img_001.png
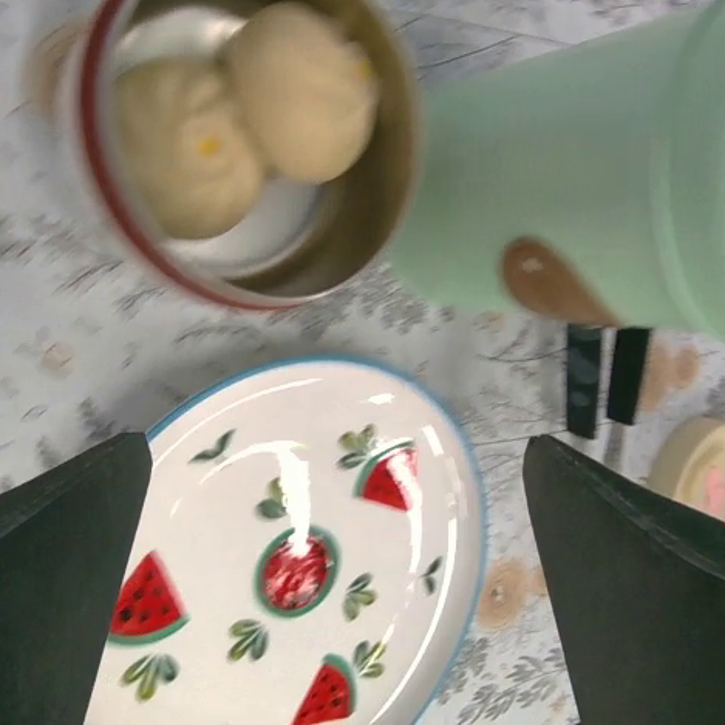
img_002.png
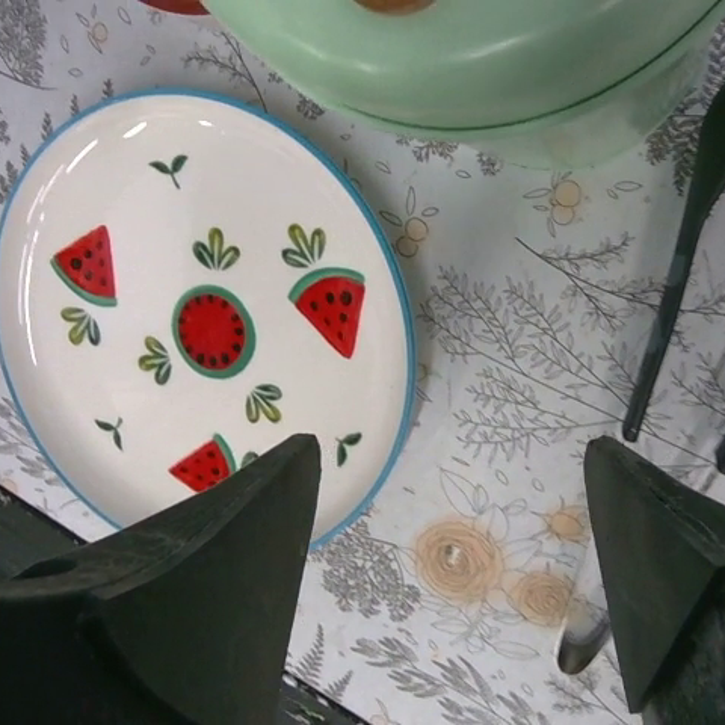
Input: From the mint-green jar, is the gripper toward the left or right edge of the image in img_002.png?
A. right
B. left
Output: B.
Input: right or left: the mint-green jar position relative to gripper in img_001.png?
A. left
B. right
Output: B.
